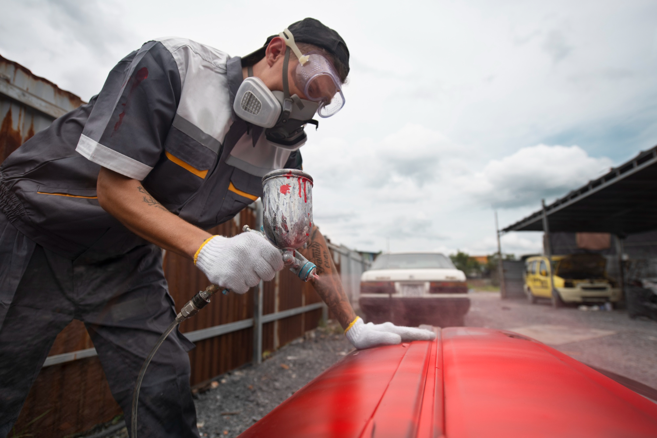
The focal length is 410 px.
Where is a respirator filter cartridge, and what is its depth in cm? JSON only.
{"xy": [256, 103], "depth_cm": 88.0}
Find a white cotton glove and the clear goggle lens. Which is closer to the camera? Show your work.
White cotton glove: at (238, 260), depth ≈ 67.1 cm
Clear goggle lens: at (320, 83), depth ≈ 93.0 cm
Depths: 67.1 < 93.0
Closer to the camera: white cotton glove
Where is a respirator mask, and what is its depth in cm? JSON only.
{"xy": [293, 106], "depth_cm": 94.5}
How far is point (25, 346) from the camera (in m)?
0.79
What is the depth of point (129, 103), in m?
0.73
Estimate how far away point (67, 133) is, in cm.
85.7
